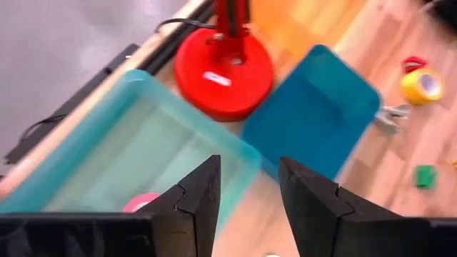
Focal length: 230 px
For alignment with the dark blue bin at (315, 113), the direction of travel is right.
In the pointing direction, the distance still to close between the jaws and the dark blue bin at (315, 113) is 26.0 cm.
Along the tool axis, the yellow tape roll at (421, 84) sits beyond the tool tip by 31.0 cm.
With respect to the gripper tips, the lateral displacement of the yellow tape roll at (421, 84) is 32.5 cm to the right.
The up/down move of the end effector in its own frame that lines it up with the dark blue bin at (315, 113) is 4.5 cm down.
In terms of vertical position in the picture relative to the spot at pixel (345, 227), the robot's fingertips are further up.
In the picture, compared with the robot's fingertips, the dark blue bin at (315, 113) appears higher.
